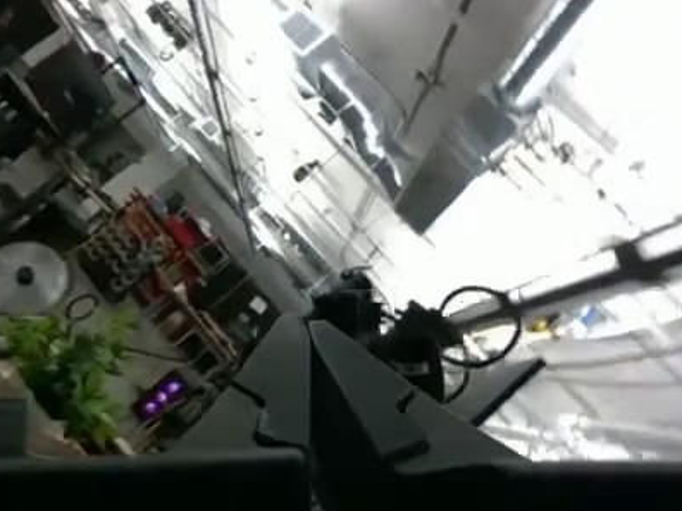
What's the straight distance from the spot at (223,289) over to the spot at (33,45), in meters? Approx. 2.26 m.
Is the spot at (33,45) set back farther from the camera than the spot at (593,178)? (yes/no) Yes.
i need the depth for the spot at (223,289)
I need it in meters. Approx. 3.84 m.
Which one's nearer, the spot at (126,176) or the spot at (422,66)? The spot at (422,66).
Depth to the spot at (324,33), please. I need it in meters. Approx. 3.41 m.
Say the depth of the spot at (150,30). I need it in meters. Approx. 3.98 m.
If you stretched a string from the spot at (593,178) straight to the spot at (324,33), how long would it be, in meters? Approx. 1.74 m.
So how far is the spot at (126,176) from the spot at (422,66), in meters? Approx. 2.20 m.
